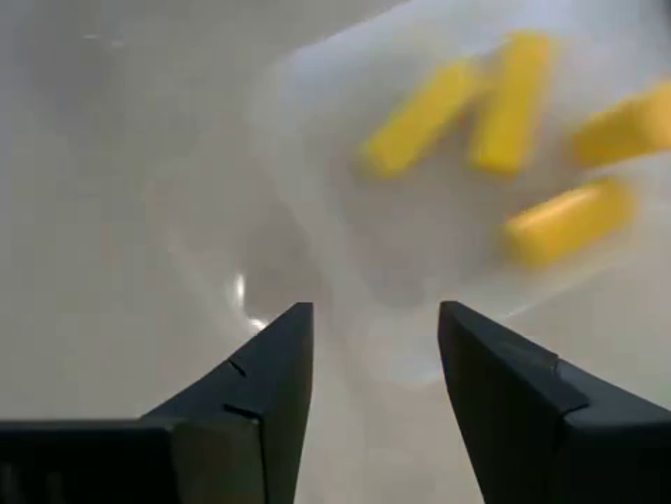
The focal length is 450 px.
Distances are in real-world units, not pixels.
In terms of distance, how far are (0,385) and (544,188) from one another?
31.7cm

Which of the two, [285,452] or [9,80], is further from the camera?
[9,80]

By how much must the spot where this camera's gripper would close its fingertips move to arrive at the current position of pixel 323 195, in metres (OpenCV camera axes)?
(-0.019, -0.048, 0.140)

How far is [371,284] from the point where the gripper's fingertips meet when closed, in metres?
0.14

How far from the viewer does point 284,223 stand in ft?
0.82

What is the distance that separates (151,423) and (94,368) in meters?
0.25

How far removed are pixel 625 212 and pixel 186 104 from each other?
0.782ft

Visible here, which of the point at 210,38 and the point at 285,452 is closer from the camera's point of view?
the point at 285,452

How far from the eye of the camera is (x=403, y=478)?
0.852 feet

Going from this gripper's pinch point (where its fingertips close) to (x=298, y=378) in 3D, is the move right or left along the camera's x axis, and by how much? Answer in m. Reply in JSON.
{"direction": "left", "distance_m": 0.019}

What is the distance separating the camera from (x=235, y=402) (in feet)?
0.20

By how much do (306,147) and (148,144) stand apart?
8.5 cm

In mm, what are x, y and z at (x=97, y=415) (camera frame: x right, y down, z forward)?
(-130, 89, 250)

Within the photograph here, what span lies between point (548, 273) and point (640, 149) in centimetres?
8.3

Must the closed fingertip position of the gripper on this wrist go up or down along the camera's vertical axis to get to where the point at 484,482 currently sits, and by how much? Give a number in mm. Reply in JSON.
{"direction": "down", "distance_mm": 25}

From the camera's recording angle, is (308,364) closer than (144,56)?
Yes

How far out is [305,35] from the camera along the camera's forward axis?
0.808ft

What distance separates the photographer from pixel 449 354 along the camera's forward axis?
3.83 inches

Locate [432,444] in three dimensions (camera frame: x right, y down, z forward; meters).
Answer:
(0.055, 0.110, 0.259)

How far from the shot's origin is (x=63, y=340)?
0.815 ft

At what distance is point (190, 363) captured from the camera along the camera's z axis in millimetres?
251

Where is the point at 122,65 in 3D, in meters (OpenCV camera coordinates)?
(-0.115, -0.100, 0.244)

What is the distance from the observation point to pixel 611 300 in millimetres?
259

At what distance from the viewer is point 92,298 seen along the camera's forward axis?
248 millimetres

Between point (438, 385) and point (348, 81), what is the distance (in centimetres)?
17.6
